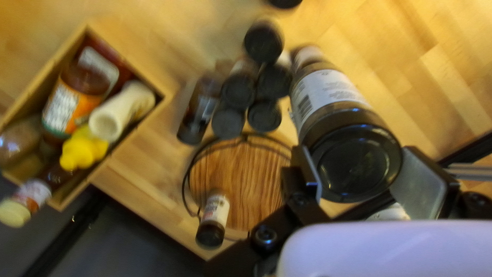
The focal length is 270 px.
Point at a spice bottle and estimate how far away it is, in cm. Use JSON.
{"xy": [211, 232], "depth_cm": 42.6}
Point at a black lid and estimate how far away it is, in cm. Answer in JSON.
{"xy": [264, 111], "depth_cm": 33.7}
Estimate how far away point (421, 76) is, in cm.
39.7
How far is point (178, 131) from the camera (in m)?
0.448
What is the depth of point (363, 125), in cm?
14.0
